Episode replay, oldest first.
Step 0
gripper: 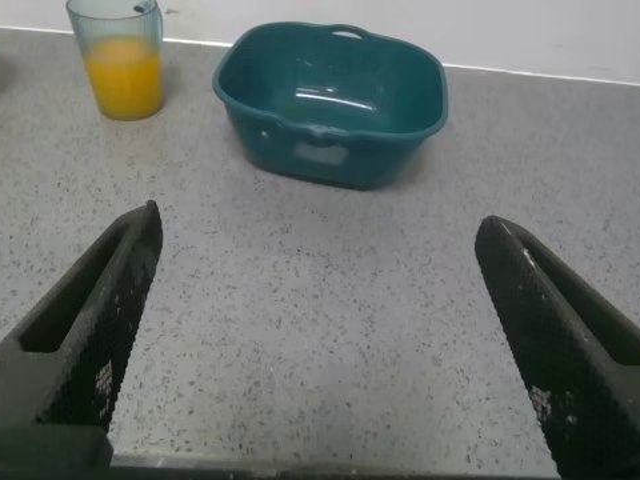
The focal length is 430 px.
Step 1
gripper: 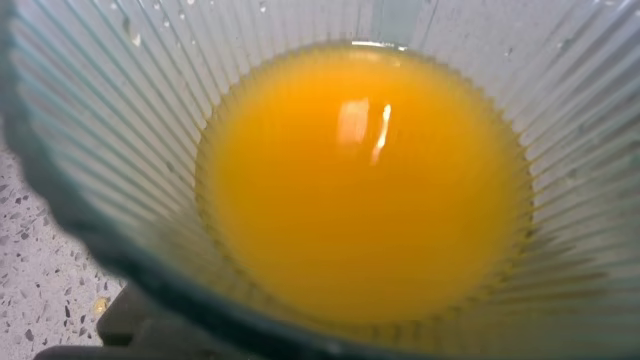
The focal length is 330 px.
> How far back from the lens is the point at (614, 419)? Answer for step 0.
7.5 cm.
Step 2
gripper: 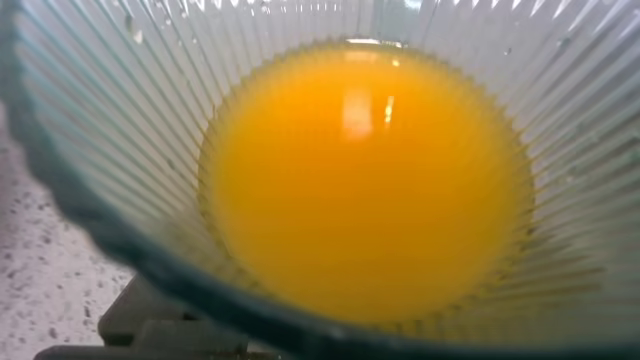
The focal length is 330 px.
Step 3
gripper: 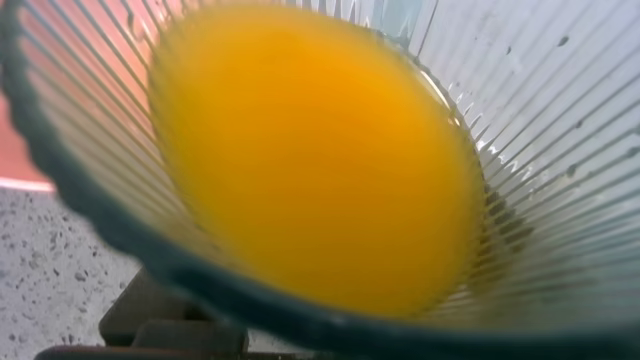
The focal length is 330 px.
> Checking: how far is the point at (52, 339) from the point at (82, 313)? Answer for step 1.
1.2 cm.
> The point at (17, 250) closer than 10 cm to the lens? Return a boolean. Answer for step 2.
False
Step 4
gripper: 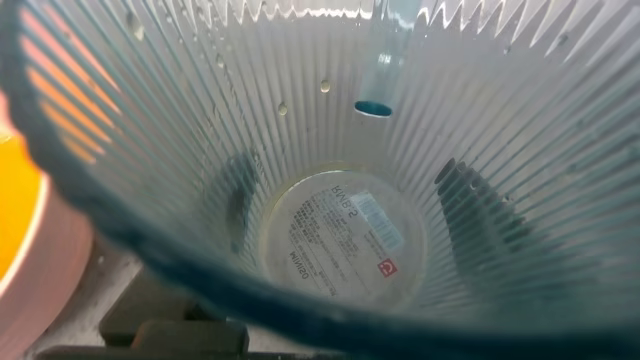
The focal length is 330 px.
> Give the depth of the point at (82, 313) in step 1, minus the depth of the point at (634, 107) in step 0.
-58.9 cm.
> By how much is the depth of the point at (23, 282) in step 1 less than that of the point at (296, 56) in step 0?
41.3 cm.
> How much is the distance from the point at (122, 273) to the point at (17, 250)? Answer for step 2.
5.0 cm.
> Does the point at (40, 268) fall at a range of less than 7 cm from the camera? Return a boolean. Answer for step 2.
False
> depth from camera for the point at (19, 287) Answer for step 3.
15.7 cm.
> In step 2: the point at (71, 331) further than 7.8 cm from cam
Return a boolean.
True
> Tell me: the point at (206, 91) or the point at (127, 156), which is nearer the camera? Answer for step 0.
The point at (127, 156).
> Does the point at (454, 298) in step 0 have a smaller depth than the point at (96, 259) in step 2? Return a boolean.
False
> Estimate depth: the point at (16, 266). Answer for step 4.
10.3 cm.
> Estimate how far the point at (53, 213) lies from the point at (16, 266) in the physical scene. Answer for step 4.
2.1 cm.
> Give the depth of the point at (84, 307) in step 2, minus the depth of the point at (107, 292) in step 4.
-4.0 cm.
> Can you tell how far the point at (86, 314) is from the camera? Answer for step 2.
12.9 cm.
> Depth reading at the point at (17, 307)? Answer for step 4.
11.0 cm.
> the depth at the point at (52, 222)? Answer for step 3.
17.1 cm.
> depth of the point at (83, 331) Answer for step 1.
11.6 cm.
